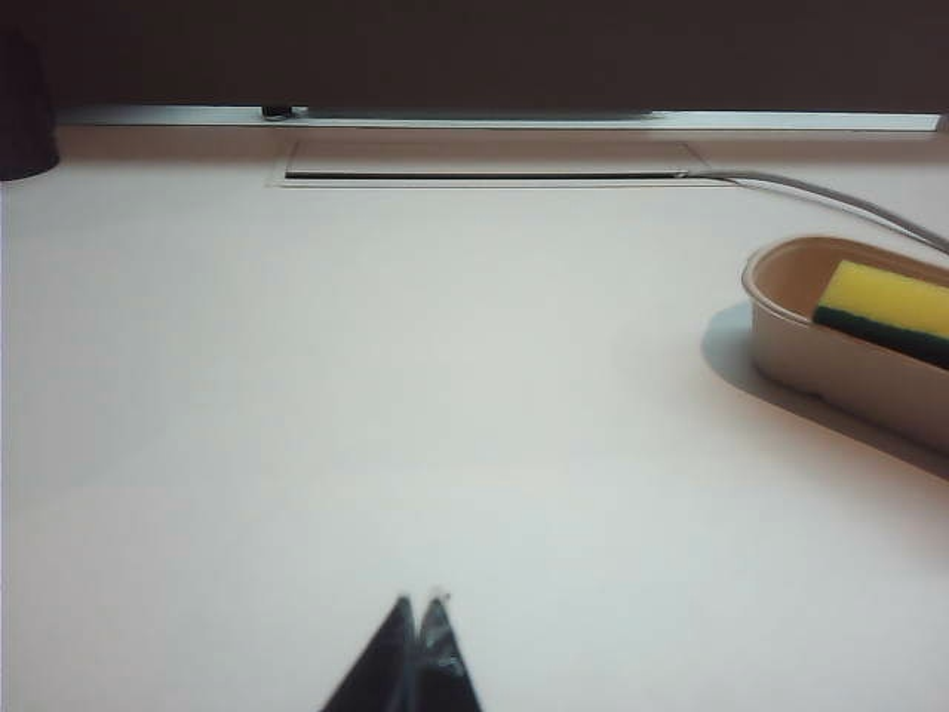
Measured along the approach axis, the fingertips are short of the sponge by 20.8 cm.
The side offset from the fingertips to the sponge works out to 18.8 cm to the right.
